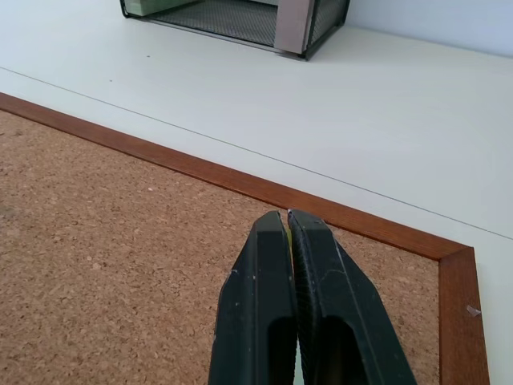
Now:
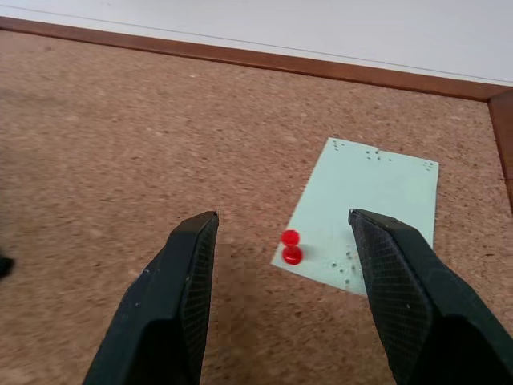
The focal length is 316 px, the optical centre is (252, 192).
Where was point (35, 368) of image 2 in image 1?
out of view
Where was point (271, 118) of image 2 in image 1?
[216, 258]
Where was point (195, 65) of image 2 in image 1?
[157, 174]
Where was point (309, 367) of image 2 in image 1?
out of view
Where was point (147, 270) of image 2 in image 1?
on the gripper
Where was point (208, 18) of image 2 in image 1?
[190, 106]
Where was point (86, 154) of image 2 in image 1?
[13, 286]
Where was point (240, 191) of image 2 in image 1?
[160, 361]
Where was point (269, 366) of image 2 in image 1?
out of view
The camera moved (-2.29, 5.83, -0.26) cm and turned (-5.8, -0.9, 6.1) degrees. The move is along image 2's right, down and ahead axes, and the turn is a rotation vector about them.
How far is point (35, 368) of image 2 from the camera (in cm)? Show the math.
Match in image 1: out of view, so can't triangulate
Depth by eye: about 9.2 cm
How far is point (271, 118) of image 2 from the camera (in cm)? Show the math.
Match in image 1: (216, 258)
Lens distortion: small
With the camera's turn undone = (216, 258) rotated by (5.8, 0.9, -6.1) degrees = (227, 228)
Shift in y = 228 - 118 = 110 px
Pixels from centre = 228 - 192 = 36 px
Depth = (focal length * move down - pixels from centre * move ahead) / shift = (316 * 5.83 - 36 * (-0.26)) / 110 = (1842.28 - (-9.36)) / 110 = 1851.64 / 110 = 16.8 cm
